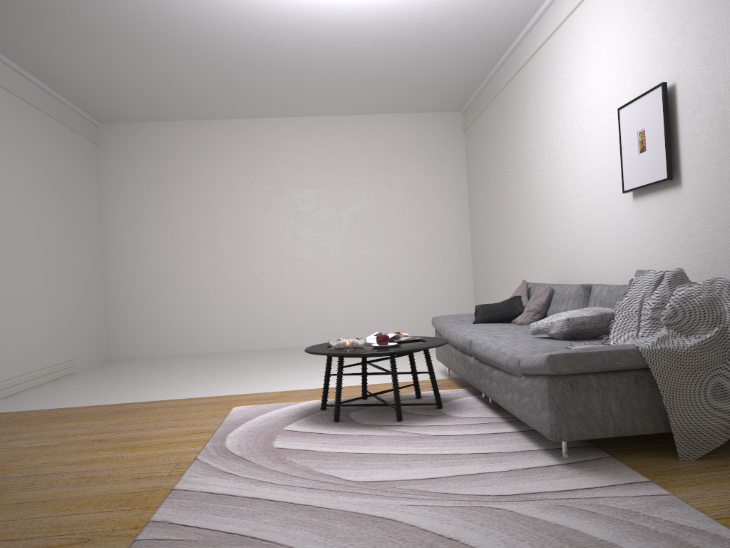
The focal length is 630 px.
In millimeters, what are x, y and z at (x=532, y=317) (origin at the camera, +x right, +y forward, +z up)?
(1091, 4856, -326)

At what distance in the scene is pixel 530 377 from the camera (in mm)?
3033

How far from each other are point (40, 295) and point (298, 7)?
400 cm

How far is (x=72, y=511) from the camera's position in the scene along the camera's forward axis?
101 inches

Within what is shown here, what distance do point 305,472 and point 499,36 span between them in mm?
4942

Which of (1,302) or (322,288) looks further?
(322,288)

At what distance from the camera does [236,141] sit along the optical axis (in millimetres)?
8775

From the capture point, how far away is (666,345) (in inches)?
110

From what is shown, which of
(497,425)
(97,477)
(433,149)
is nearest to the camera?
(97,477)

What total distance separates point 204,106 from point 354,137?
2065 millimetres

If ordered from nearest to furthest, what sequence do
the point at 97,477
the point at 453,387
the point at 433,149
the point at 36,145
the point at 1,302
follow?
the point at 97,477 → the point at 453,387 → the point at 1,302 → the point at 36,145 → the point at 433,149

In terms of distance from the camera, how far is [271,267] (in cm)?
880

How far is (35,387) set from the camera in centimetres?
635

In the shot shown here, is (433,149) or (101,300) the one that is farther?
(433,149)

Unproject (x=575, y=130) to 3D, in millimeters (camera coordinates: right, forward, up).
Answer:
(1513, 5156, 1173)

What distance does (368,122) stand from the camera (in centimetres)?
896

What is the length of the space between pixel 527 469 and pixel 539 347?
794mm

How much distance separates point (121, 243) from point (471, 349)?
617 centimetres

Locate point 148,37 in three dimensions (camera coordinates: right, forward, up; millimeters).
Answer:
(-2216, 5791, 2173)

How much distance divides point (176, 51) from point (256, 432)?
4.18 metres

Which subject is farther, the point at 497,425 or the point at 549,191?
the point at 549,191

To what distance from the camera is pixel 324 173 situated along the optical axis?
8.89 metres

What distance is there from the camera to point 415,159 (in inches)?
355
